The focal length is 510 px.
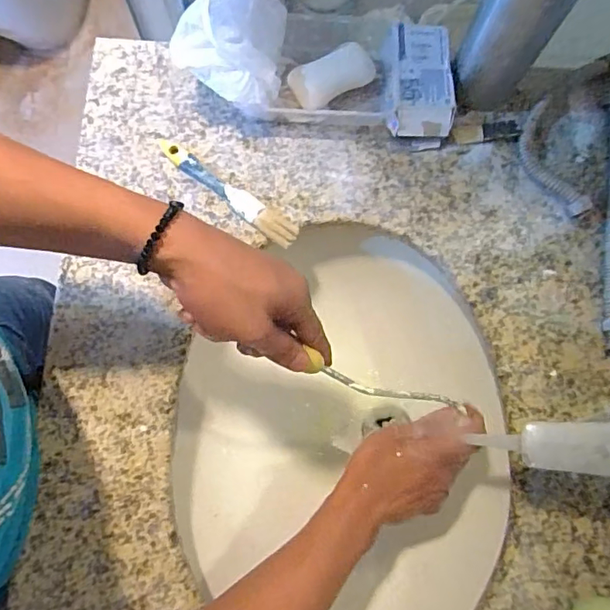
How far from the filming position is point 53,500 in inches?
18.17

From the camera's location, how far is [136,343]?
0.493 metres

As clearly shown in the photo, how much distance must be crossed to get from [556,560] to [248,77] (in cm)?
53.4

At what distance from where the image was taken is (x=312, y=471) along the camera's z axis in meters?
0.586

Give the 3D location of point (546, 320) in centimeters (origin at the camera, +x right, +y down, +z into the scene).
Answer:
(24.2, 1.6, 50.5)

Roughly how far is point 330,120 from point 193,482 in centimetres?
41.1

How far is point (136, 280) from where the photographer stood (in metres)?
0.508

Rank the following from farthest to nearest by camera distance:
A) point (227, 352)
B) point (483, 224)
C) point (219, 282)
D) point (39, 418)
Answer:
point (227, 352), point (483, 224), point (39, 418), point (219, 282)

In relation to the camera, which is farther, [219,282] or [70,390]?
[70,390]

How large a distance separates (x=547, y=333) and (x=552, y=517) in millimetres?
173

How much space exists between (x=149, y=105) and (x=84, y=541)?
1.434 ft

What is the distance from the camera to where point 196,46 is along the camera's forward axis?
0.481 metres

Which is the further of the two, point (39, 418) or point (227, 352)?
point (227, 352)

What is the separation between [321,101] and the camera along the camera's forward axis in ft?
1.746

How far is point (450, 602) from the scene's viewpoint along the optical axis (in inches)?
20.09

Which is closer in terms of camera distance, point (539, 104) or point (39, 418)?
point (39, 418)

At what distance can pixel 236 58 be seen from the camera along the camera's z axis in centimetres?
47.9

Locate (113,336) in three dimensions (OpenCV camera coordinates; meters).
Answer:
(-0.186, 0.030, 0.493)

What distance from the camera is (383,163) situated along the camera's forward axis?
1.773ft

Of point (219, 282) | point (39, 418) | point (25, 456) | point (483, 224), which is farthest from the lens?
point (483, 224)

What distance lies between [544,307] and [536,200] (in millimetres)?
116

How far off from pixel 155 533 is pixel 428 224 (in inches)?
15.67

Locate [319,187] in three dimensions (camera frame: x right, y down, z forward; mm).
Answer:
(15, -124, 532)
